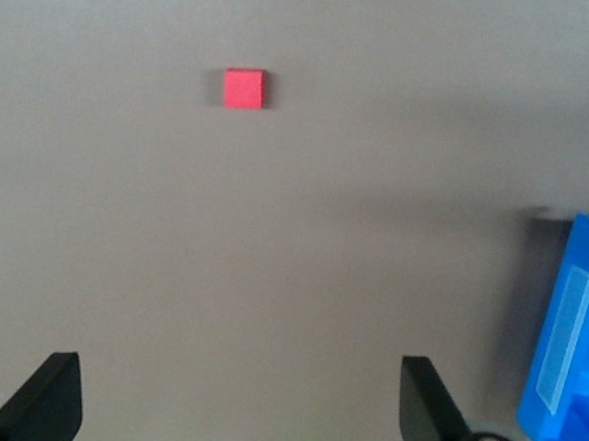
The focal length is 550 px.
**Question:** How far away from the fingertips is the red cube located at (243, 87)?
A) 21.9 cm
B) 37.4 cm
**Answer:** B) 37.4 cm

